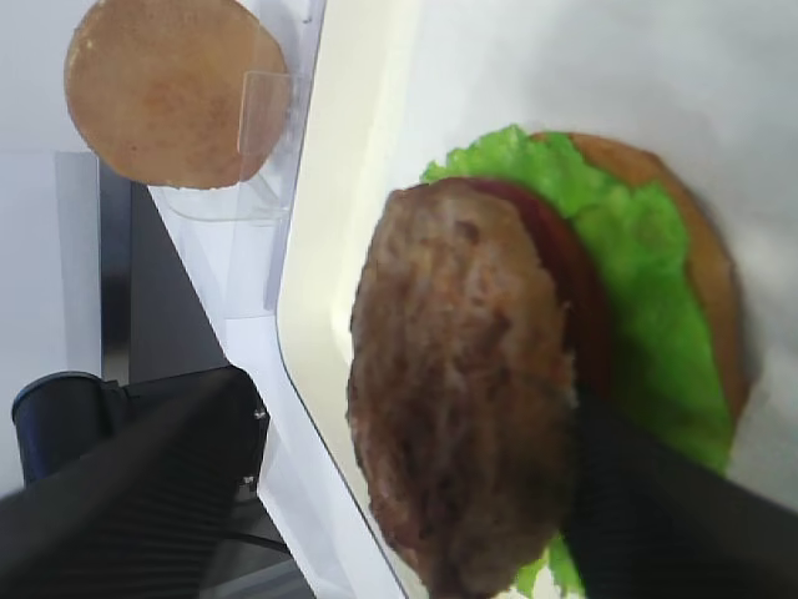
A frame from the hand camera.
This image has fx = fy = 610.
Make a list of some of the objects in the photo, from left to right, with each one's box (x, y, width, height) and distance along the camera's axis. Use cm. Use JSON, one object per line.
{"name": "brown bun", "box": [65, 0, 226, 188], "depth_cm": 26.8}
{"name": "clear plastic holder", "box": [168, 0, 157, 318], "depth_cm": 32.4}
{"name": "white tray", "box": [278, 0, 520, 508], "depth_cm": 12.8}
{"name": "green lettuce leaf", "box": [423, 126, 310, 461], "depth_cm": 12.0}
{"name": "brown bun", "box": [570, 134, 179, 285], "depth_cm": 12.1}

